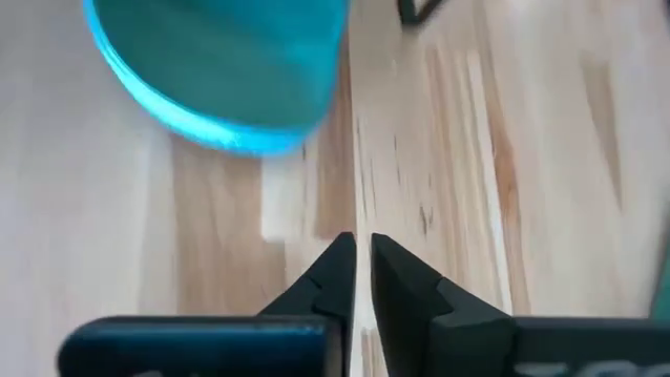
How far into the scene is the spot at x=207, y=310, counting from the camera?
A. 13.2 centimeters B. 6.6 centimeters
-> A
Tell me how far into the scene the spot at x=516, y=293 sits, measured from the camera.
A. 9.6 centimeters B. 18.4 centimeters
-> B
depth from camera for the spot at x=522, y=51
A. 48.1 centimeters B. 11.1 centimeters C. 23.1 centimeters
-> C
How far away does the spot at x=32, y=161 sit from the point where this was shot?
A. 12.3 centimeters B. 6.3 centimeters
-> A
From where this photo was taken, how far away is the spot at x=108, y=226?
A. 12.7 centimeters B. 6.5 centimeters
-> A
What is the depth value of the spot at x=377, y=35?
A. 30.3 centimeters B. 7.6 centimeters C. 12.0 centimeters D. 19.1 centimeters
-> D
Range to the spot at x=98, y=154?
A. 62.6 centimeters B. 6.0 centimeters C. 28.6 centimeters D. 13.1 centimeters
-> D
